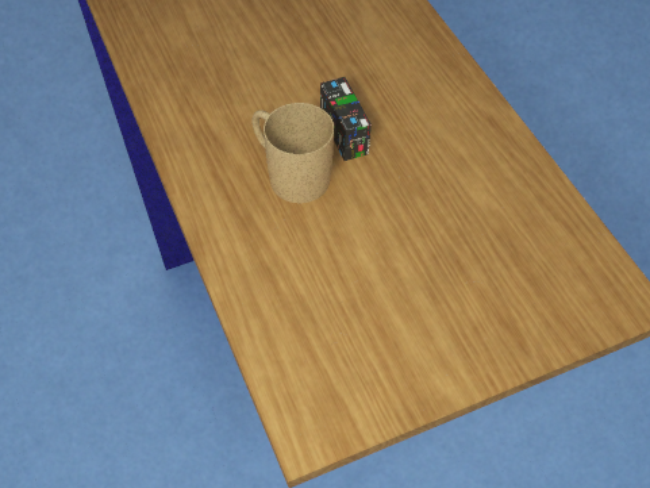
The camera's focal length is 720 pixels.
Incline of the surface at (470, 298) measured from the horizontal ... 0 degrees
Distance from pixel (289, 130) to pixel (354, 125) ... 3.4 inches
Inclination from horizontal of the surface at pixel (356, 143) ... 90 degrees
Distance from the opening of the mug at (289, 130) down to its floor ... 3.7 inches
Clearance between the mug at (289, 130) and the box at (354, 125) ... 1.0 inches
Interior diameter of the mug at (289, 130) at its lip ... 3.4 inches
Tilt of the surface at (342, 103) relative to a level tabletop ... 1 degree
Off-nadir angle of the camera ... 35 degrees
